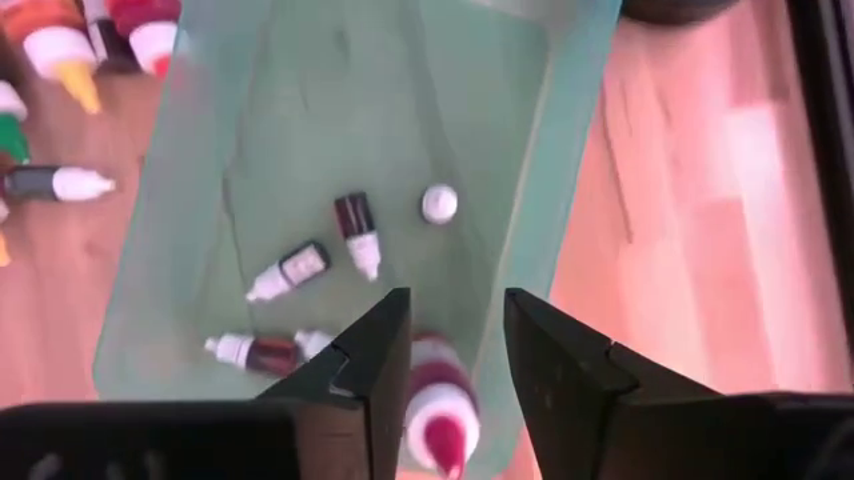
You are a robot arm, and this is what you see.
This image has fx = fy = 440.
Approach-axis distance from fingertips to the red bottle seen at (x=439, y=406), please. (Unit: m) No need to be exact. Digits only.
0.03

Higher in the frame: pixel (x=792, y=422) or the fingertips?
The fingertips

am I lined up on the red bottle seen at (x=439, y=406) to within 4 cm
No

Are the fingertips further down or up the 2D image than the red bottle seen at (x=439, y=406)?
Up

